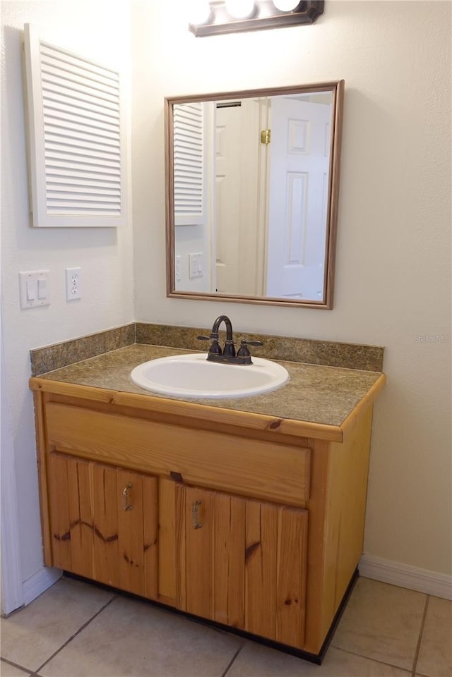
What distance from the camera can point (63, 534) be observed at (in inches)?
73.4

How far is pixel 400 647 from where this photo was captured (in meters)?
1.70

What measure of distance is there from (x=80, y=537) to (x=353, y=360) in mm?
1060

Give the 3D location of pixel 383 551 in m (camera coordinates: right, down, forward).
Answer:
(0.55, 0.75, 2.00)

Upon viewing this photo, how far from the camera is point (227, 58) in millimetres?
1927

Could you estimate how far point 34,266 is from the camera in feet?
5.80

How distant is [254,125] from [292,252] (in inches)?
17.4

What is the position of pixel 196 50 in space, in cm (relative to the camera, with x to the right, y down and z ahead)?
(-10, -100, 197)

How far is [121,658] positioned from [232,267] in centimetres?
129

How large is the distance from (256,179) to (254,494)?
1.05 m

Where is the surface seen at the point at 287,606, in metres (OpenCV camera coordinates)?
(0.17, 0.73, 1.55)

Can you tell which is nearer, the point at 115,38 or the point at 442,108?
the point at 442,108

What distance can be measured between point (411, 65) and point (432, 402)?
103 cm

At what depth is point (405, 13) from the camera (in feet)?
5.49

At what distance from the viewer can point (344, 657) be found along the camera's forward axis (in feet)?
5.43

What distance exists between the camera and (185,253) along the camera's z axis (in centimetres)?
213

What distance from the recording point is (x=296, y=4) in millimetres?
1749

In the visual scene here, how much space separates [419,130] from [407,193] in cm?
19

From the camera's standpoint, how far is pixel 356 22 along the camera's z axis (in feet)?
5.70

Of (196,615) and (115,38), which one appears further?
(115,38)
